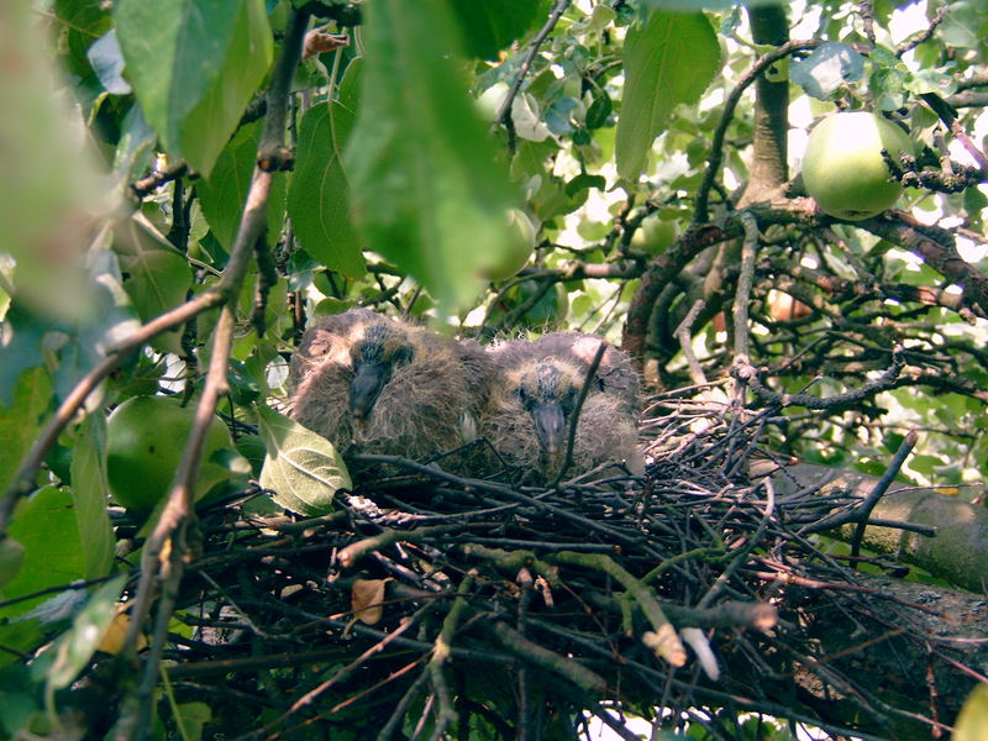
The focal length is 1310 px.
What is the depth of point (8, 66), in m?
0.349
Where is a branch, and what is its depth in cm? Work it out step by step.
Position in the image: (730, 113)
Edge pixels: (693, 221), (789, 41)
Apparent size = √((789 - 693)² + (221 - 41)²) = 204 px
True size ≈ 12.2 cm
Distance from the camera = focal length × true size / apparent size = 1310 × 12.2 / 204 = 78.3 cm
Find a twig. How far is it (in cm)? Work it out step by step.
Position in the image: (744, 300)
Edge pixels: (739, 406), (749, 211)
Apparent size = √((749 - 739)² + (406 - 211)²) = 195 px
True size ≈ 11.0 cm
Distance from the camera = focal length × true size / apparent size = 1310 × 11.0 / 195 = 73.9 cm
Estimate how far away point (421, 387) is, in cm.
74.7
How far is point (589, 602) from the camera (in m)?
0.569
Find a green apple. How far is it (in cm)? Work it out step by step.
Position in the image: (159, 451)
Edge pixels: (106, 453), (238, 455)
Apparent size = √((238 - 106)² + (455 - 453)²) = 132 px
True size ≈ 5.6 cm
Distance from the camera = focal length × true size / apparent size = 1310 × 5.6 / 132 = 55.6 cm
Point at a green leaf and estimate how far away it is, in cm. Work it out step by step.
Position in the image: (327, 180)
Edge pixels: (325, 264), (355, 59)
Apparent size = √((355 - 325)² + (264 - 59)²) = 207 px
True size ≈ 9.1 cm
Distance from the camera = focal length × true size / apparent size = 1310 × 9.1 / 207 = 57.6 cm
